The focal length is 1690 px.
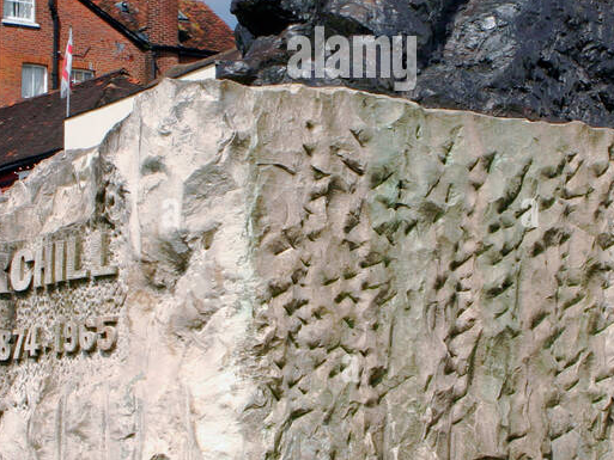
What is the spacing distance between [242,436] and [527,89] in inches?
83.7

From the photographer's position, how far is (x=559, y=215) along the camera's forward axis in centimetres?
630

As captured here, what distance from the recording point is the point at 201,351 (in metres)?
5.45

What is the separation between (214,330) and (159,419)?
1.24 ft

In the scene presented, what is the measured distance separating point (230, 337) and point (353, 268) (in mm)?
516

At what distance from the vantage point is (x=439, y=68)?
21.7 ft

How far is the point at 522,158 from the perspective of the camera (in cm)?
616

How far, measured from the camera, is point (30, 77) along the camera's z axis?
46977 millimetres

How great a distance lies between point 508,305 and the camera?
20.0 ft

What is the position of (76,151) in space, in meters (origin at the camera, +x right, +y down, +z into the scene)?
(-0.93, -0.32, 6.87)

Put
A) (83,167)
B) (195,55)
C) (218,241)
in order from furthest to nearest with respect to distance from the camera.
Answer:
(195,55), (83,167), (218,241)

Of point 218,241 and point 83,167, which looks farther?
point 83,167

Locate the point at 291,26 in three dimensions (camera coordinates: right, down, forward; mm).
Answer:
(-62, -800, 6625)

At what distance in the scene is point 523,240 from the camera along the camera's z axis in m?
6.17

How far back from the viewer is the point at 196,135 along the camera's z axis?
5.43 metres

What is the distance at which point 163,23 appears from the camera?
155 feet

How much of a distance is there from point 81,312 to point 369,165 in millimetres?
1194

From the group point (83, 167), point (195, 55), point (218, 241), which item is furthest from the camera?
point (195, 55)

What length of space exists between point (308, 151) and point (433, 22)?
1389mm

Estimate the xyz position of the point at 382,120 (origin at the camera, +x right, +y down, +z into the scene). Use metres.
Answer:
(0.26, -0.37, 5.74)

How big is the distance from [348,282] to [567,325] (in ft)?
3.59
